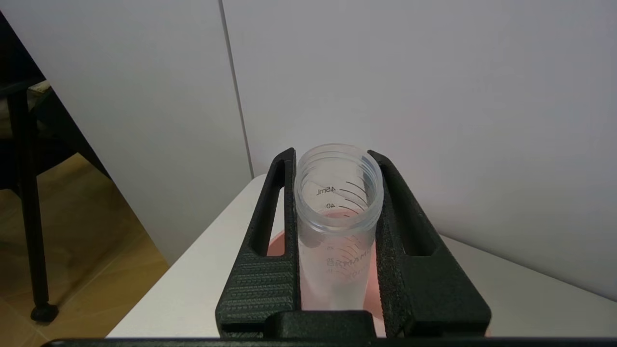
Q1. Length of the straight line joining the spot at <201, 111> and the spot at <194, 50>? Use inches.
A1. Best guess: 3.2 inches.

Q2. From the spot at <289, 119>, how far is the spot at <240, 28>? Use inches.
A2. About 3.8 inches, straight-line.

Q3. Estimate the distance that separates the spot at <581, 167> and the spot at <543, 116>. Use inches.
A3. Just about 1.9 inches.

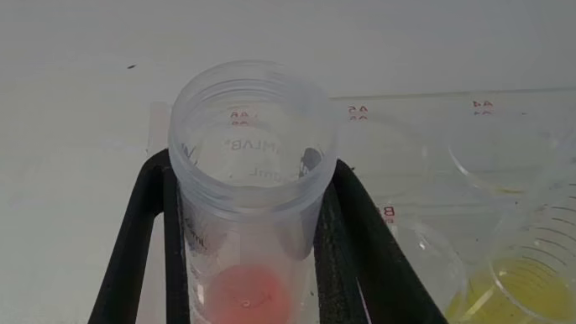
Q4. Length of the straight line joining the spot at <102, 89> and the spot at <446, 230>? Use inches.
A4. Best guess: 6.9 inches.

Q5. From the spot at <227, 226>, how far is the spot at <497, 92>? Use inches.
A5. About 8.5 inches, straight-line.

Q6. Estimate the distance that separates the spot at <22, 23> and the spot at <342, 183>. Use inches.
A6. Just about 10.2 inches.

